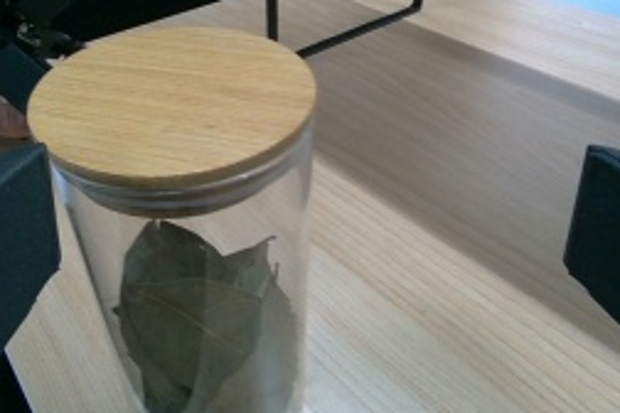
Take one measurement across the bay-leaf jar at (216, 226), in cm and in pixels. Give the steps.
Actual size ≈ 5.6 cm
Opposite edges: (74, 223), (303, 229)
Size in pixels = √((303 - 74)² + (229 - 223)²) = 229 px
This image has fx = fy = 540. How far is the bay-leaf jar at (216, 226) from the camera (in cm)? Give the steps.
Distance from the camera = focal length · actual size / size in pixels = 540 · 5.6 / 229 = 13.2 cm
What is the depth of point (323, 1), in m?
0.589
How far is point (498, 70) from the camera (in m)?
0.450
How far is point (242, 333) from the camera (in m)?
0.140
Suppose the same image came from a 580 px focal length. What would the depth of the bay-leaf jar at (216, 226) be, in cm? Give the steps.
Distance from the camera = focal length · actual size / size in pixels = 580 · 5.6 / 229 = 14.2 cm
